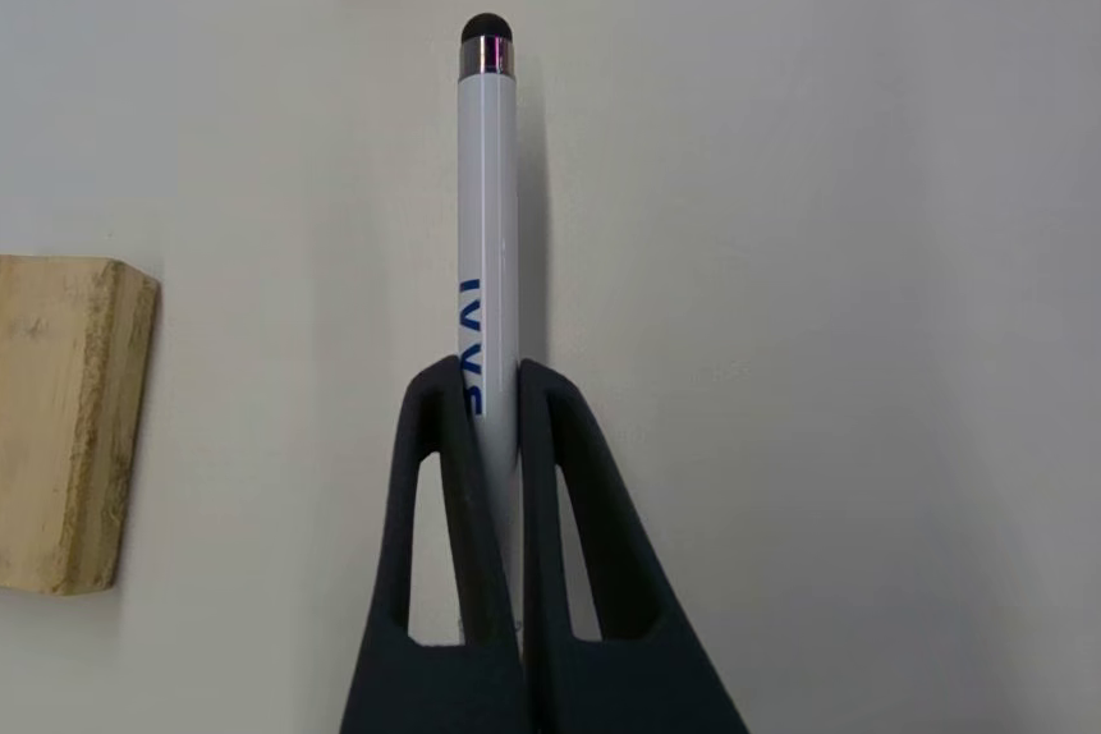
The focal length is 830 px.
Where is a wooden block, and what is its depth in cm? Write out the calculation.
Location: (50, 377)
Endpoints: (18, 587), (66, 258)
Span in pixels = sqrt((66 - 18)^2 + (587 - 258)^2) = 332 px
Real span: about 5.7 cm
Distance = focal length * real span / span in pixels = 830 * 5.7 / 332 = 14.2 cm
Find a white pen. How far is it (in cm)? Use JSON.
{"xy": [489, 243], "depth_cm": 11.7}
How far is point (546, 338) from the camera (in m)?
0.142
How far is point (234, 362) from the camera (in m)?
0.155
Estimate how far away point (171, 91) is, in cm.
16.7
